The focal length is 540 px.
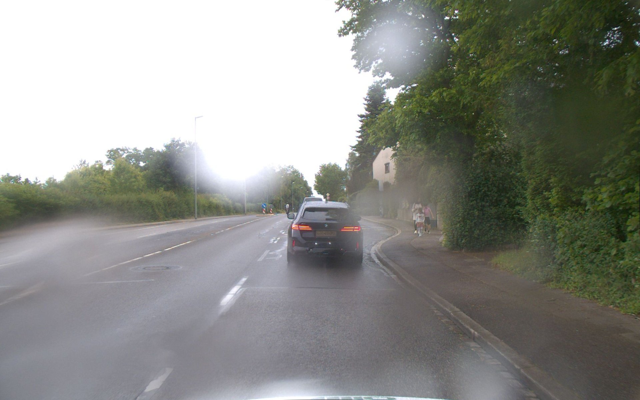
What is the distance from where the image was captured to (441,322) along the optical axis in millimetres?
7049

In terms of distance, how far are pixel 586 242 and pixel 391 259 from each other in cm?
655

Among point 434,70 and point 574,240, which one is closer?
point 574,240

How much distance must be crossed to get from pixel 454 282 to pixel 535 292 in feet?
5.36

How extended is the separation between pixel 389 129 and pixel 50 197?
25611 mm

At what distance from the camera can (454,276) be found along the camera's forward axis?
34.2 ft

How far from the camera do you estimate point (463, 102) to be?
1383cm

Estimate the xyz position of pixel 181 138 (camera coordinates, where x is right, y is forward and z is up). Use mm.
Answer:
(-15021, 56274, 5824)

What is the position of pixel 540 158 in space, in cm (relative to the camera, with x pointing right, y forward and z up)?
(370, 925, 62)

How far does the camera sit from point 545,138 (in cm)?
927

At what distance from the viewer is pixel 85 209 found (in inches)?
1452

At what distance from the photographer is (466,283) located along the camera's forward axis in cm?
960

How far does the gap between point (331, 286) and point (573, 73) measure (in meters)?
5.33

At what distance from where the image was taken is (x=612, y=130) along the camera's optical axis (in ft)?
26.0

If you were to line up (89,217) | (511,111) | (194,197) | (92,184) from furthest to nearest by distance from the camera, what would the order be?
1. (194,197)
2. (92,184)
3. (89,217)
4. (511,111)

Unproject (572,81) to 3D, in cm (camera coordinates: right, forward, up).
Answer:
(417, 910, 186)

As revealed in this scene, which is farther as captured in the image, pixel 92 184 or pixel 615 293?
pixel 92 184

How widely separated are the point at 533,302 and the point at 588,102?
3.30 m

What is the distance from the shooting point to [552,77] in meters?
9.43

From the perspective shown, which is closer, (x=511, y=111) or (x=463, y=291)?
(x=463, y=291)

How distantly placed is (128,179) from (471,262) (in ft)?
130

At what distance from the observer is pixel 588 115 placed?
7.69 metres

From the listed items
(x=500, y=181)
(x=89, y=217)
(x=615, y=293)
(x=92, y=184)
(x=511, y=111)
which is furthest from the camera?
(x=92, y=184)
